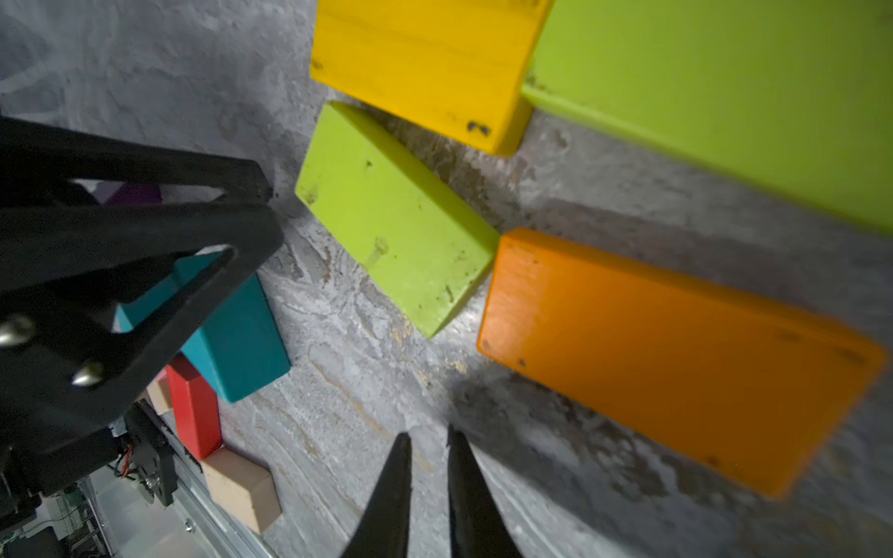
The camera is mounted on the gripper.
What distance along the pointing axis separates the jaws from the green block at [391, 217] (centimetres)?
1.5 cm.
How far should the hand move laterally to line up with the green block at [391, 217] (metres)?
0.011 m left.
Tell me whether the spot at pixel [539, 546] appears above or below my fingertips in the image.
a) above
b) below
b
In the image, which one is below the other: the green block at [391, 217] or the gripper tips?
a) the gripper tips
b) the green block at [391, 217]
a
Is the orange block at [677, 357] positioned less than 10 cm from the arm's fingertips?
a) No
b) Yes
b
